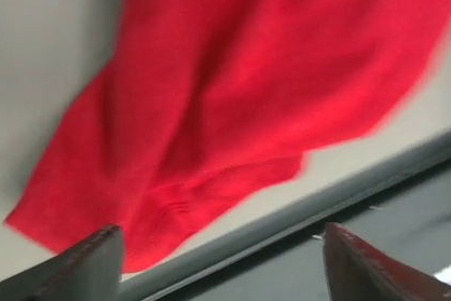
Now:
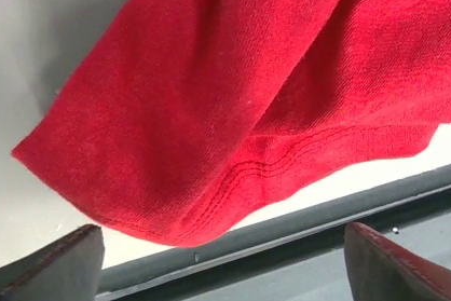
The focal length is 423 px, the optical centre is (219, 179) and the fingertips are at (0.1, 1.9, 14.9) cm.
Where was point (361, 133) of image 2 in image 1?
[248, 169]
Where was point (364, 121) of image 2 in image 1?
[233, 163]
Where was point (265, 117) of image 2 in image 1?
[161, 173]
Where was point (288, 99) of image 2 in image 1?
[173, 159]
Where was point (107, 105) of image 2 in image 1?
[58, 185]
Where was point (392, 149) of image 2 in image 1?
[279, 176]
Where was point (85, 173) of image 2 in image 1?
[52, 227]
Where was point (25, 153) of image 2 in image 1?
[14, 220]
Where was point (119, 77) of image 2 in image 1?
[62, 167]
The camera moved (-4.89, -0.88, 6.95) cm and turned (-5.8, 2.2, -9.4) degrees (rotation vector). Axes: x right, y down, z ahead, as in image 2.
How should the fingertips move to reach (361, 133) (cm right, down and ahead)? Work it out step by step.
Match in image 1: (248, 169)
Lens distortion: small
Corrected for the turn = (248, 169) rotated by (5.8, -2.2, 9.4) degrees = (237, 130)
Shift in x = 237 - 361 = -124 px
Pixels from centre = 237 - 219 = 18 px
Depth = (focal length * move right - pixels from centre * move ahead) / shift = (423 * (-4.89) - 18 * 6.95) / (-124) = (-2068.47 - 125.1) / (-124) = -2193.57 / (-124) = 17.7 cm
Right of the camera = (x - centre x) * depth / focal length = (361 - 219) * 17.7 / 423 = 5.9 cm
Down from the camera = (y - centre y) * depth / focal length = (133 - 179) * 17.7 / 423 = -1.9 cm
Offset = (right, down, depth) - fingertips = (5.9, -1.9, 17.7) - (0.1, 1.9, 14.9) = (5.8, -3.8, 2.8) cm
Would closing now pinch that exact spot? no
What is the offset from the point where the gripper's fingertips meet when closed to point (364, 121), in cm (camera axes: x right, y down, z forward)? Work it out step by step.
Match in image 1: (233, 163)
Lens distortion: small
Corrected for the turn = (233, 163) rotated by (5.8, -2.2, 9.4) degrees = (223, 121)
Shift in x = 223 - 364 = -141 px
Pixels from centre = 223 - 219 = 4 px
Depth = (focal length * move right - pixels from centre * move ahead) / shift = (423 * (-4.89) - 4 * 6.95) / (-141) = (-2068.47 - 27.8) / (-141) = -2096.27 / (-141) = 14.9 cm
Right of the camera = (x - centre x) * depth / focal length = (364 - 219) * 14.9 / 423 = 5.1 cm
Down from the camera = (y - centre y) * depth / focal length = (121 - 179) * 14.9 / 423 = -2.0 cm
Offset = (right, down, depth) - fingertips = (5.1, -2.0, 14.9) - (0.1, 1.9, 14.9) = (5.0, -3.9, 0.0) cm
Would closing now pinch that exact spot? no
